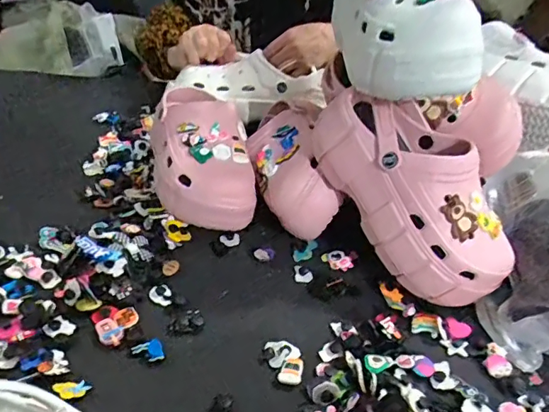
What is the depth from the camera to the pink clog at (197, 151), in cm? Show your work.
Edge pixels: (199, 90), (199, 228)
Real size across the view ~ 17.8 cm
Apparent size = 228 - 90 = 138 px
Focal length ~ 480 px
Depth = focal length * real size / apparent size = 480 * 17.8 / 138 = 61.9 cm
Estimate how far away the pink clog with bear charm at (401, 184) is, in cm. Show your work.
Edge pixels: (348, 89), (490, 293)
Real size across the view ~ 25.8 cm
Apparent size = sqrt((490 - 348)**2 + (293 - 89)**2) = 249 px
Depth = focal length * real size / apparent size = 480 * 25.8 / 249 = 49.7 cm
